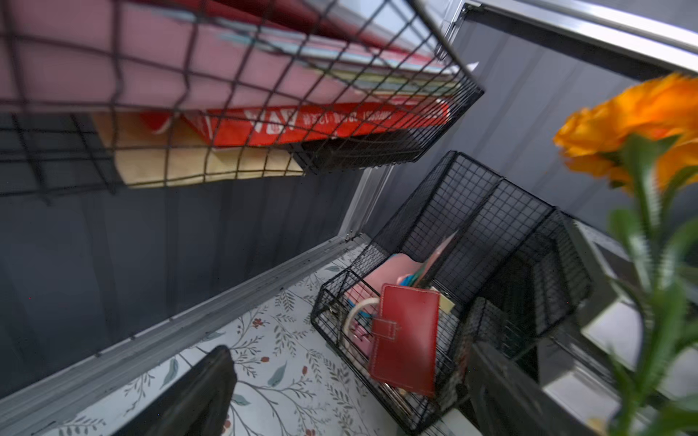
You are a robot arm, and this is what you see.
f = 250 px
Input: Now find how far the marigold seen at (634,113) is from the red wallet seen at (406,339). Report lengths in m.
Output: 0.26 m
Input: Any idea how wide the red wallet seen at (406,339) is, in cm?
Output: 7 cm
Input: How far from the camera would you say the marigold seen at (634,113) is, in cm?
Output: 13 cm
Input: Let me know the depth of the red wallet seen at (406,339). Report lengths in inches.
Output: 11 in
